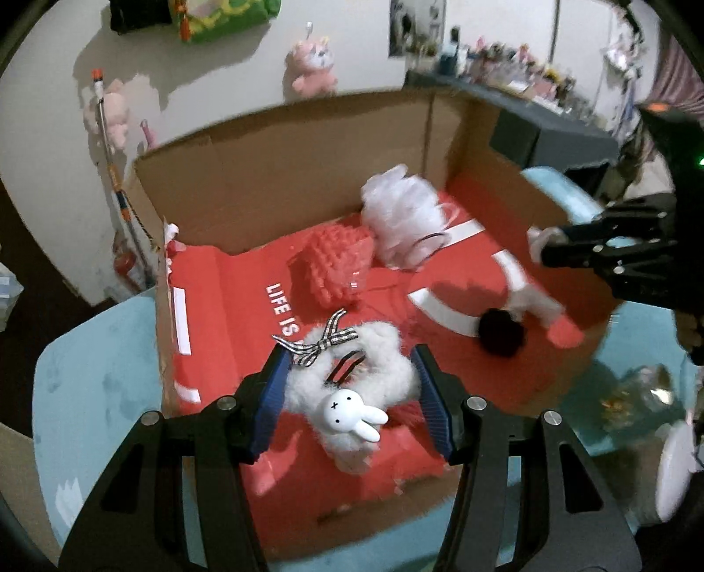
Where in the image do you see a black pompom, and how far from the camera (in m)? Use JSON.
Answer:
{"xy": [502, 330], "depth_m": 0.183}

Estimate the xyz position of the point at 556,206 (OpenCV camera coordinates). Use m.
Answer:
(0.210, -0.075, 0.209)

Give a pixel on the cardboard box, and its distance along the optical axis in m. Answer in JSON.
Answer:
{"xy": [282, 176], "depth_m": 0.226}

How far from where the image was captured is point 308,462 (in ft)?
0.484

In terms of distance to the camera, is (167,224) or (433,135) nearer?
(167,224)

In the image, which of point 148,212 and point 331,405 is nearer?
point 331,405

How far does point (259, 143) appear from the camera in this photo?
0.193 m

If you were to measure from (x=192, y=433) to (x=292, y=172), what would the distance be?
219 millimetres

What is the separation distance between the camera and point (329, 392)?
0.096 metres

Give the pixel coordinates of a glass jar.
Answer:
(634, 392)

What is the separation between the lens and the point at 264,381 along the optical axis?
0.088 meters

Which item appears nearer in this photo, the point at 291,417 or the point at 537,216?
the point at 291,417

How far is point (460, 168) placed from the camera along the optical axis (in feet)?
1.034

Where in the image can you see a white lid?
(673, 475)

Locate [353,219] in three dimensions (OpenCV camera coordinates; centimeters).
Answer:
(0.4, -6.8, 29.3)

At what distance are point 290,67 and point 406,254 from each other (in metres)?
0.936

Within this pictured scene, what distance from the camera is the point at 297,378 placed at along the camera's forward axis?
10.4 cm

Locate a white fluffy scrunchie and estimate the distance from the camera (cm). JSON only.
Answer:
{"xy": [387, 365], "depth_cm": 10.3}

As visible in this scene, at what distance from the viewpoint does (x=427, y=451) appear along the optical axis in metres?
0.152

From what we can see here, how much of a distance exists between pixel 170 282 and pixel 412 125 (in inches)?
10.48

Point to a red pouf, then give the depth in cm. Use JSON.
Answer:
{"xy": [337, 262], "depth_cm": 19.3}

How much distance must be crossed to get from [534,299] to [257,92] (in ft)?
3.346

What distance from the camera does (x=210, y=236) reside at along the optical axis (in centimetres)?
23.2
